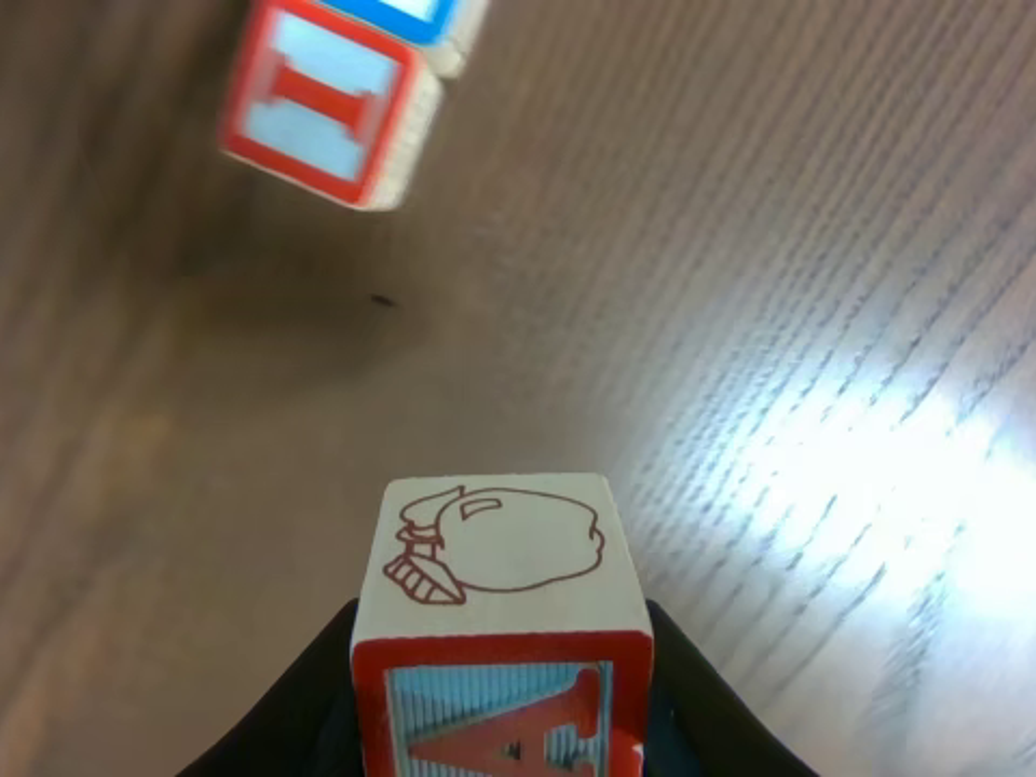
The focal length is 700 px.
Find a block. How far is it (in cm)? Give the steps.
Pixel: (503, 644)
Opposite edges: (355, 625), (650, 625)
Apparent size = 650 - 355 = 295 px
Physical size ≈ 3.0 cm
Depth = focal length · physical size / apparent size = 700 · 3.0 / 295 = 7.1 cm
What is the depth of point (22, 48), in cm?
15.3
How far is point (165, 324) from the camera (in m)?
0.17
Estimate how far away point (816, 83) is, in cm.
14.8
